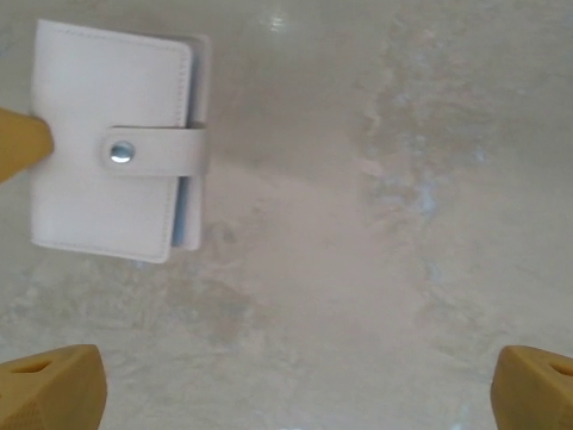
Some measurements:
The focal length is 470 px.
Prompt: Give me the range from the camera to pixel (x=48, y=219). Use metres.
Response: About 0.223 m.

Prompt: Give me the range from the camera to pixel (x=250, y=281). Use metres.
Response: About 0.330 m.

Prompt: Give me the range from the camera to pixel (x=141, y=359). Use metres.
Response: About 0.354 m.

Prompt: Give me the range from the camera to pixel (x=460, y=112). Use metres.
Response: About 0.295 m.

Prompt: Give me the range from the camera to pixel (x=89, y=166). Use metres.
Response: About 0.218 m.

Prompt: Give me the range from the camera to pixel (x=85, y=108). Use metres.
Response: About 0.211 m.

